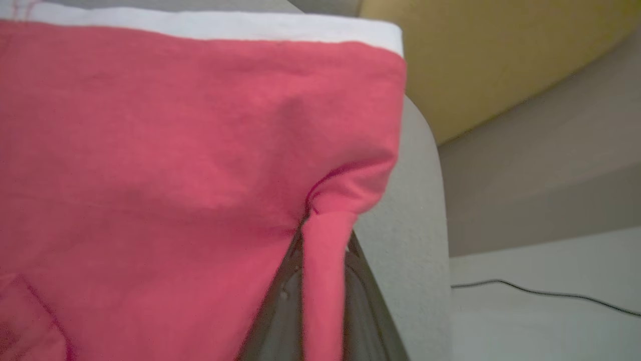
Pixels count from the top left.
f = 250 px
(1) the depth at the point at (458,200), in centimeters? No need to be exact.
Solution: Approximately 52 cm.
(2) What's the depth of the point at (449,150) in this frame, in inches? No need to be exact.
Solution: 22 in or so.
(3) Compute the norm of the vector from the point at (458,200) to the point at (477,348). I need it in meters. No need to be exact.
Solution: Close to 0.38 m.
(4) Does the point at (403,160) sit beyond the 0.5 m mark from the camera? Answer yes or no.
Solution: No
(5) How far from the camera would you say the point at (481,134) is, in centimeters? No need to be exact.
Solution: Somewhere near 52 cm.
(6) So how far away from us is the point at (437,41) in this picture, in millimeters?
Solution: Estimated at 375 mm.
